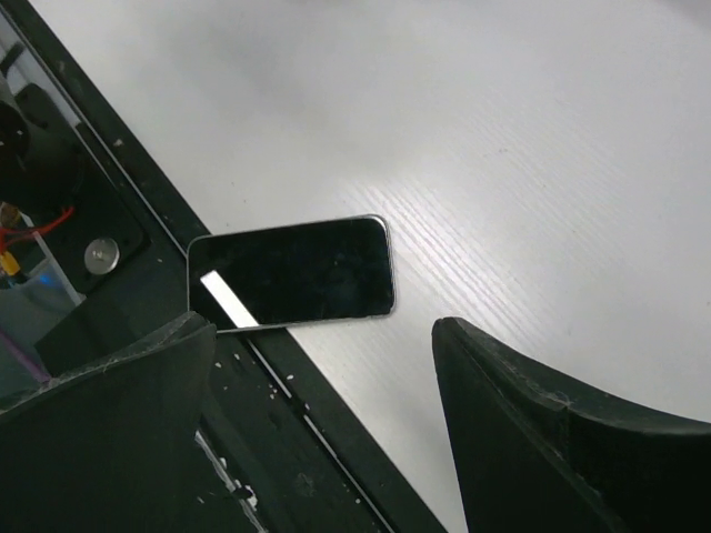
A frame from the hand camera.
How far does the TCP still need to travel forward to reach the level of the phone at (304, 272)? 5.1 inches
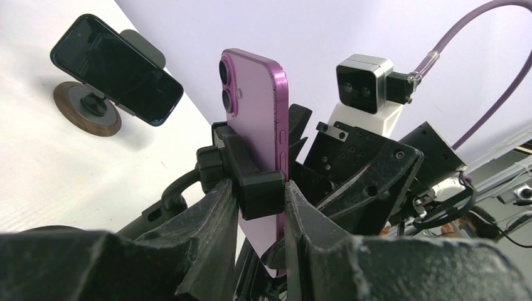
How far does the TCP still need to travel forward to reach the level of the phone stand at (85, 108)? 7.8 inches
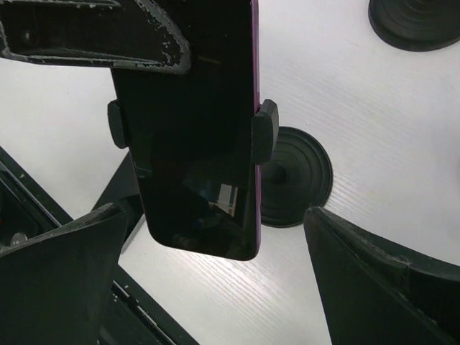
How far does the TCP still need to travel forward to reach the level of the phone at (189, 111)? 1.2 inches
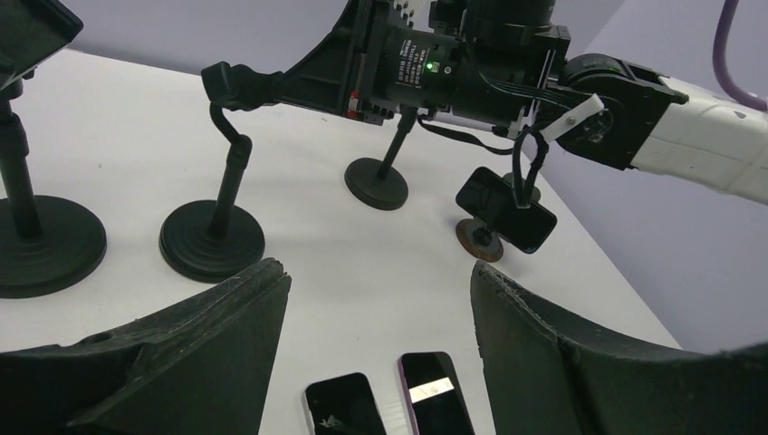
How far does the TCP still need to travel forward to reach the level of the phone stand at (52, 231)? 5.6 inches
